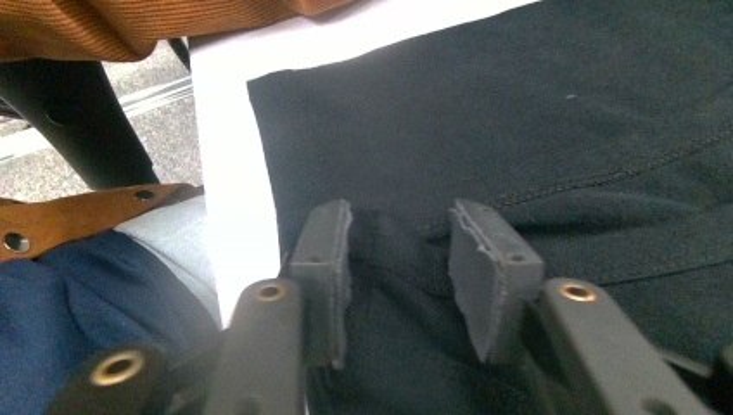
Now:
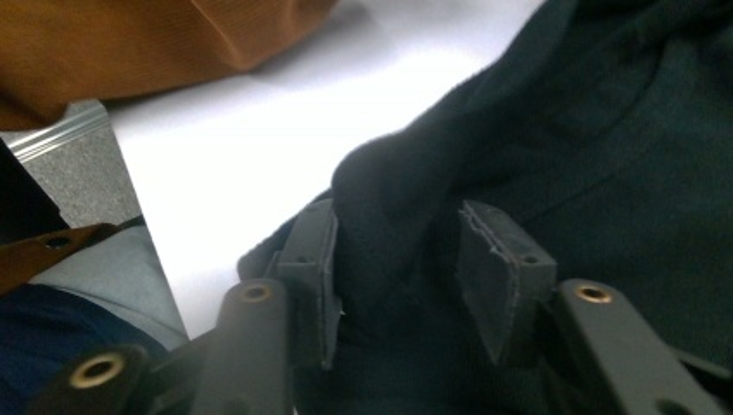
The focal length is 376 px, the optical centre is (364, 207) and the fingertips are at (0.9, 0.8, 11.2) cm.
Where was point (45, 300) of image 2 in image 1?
[123, 248]
